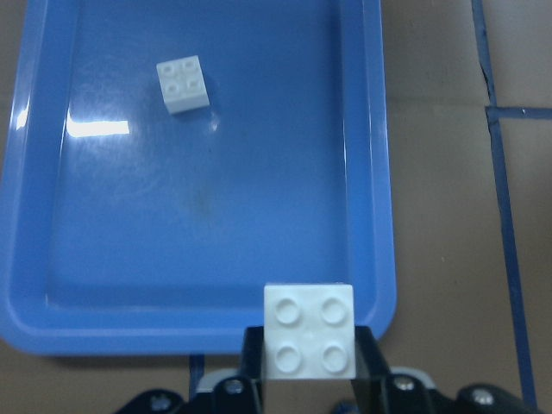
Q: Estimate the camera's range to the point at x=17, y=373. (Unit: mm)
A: 269 millimeters
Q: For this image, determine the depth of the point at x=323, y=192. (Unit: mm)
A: 306 millimeters
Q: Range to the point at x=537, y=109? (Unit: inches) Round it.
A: 13 inches
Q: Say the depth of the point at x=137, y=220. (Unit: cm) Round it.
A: 29 centimeters
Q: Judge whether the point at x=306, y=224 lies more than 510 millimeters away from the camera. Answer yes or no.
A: No
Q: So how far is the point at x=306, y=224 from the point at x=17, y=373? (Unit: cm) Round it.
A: 22 centimeters
